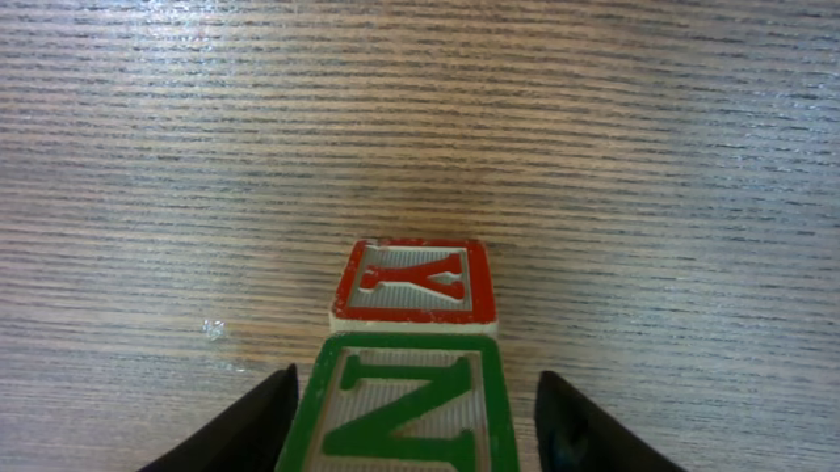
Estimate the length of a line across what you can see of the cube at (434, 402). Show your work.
Actual size ≈ 3.0 cm
Endpoints: (302, 402), (507, 402)
Size in the image = 507 − 302 = 205 px
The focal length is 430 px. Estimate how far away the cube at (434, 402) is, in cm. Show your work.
Distance from the camera = focal length × actual size / size in the image = 430 × 3.0 / 205 = 6.3 cm
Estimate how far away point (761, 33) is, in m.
0.08
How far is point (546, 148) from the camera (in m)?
0.09
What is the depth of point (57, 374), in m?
0.13
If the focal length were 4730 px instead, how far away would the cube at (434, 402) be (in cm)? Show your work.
Distance from the camera = focal length × actual size / size in the image = 4730 × 3.0 / 205 = 69.2 cm
